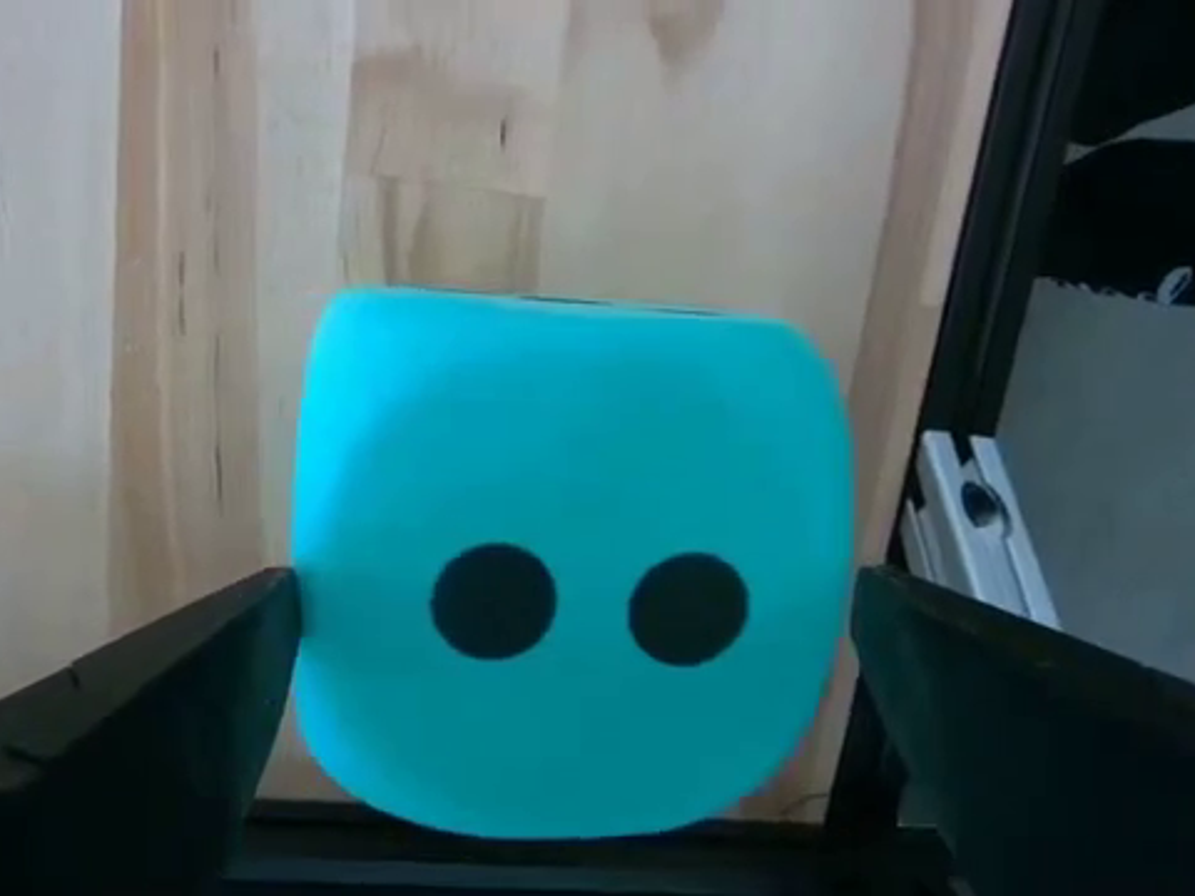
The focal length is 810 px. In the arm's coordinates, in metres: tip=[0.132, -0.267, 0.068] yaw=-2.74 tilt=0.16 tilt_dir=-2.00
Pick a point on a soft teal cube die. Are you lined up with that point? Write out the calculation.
Soft teal cube die: at (563, 449)
Where the gripper would land: (582, 595)
Offset right in the picture ≈ -0.003 m
Offset up in the picture ≈ 0.021 m
Picture right, in the arm's axes = (cos(yaw), sin(yaw)) = (cos(-2.74), sin(-2.74)) = (-0.920, -0.391)
Picture up, in the arm's axes = (-sin(yaw), cos(yaw)) = (0.391, -0.920)
Move = offset right · picture right + offset up · picture up = -0.003 · (-0.920, -0.391) + 0.021 · (0.391, -0.920) = (0.011, -0.018) m
Target = tip + move = (0.132, -0.267) + (0.011, -0.018) = (0.143, -0.285) m
Distance to move = √(0.011² + (-0.018)²) = 0.021 m
Lined up (within 0.02 m)? 0.021 ≥ 0.02, so no
